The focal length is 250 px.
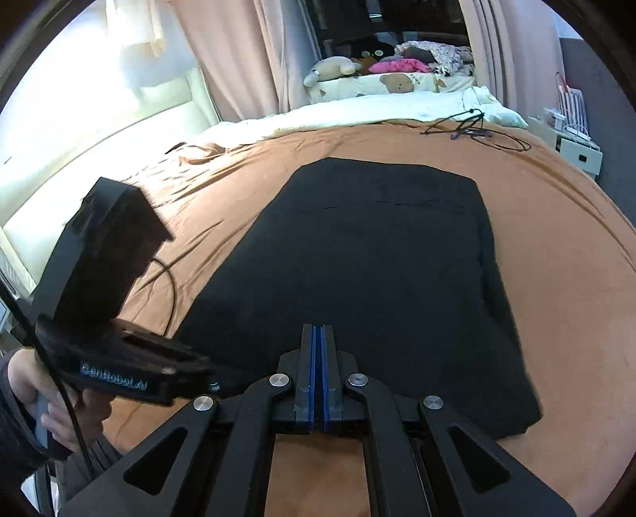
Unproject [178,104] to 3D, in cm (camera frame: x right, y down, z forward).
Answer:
(-99.1, -113.0, 132.7)

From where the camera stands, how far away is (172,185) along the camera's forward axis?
731 mm

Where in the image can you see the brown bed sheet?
(564, 278)

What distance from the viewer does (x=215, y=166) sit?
2.509 ft

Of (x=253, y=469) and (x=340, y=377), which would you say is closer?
(x=253, y=469)

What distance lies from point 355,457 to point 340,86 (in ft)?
5.747

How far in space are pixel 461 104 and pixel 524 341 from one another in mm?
1041

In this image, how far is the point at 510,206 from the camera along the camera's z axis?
28.6 cm

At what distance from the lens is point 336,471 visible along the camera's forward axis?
0.122 m

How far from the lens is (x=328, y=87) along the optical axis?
1348 millimetres

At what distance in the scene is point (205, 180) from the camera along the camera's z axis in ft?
2.164

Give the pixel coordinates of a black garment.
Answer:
[369,254]

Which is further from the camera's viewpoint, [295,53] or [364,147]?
[295,53]

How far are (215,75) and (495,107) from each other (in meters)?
1.799

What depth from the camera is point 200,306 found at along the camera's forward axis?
20.3 centimetres

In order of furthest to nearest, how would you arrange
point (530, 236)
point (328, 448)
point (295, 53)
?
point (295, 53), point (530, 236), point (328, 448)

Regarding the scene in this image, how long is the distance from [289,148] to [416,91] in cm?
110.8

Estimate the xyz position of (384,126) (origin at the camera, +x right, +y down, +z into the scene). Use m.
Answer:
(0.223, -0.449, 0.721)

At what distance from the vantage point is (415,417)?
0.205 ft

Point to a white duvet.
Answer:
(357,107)
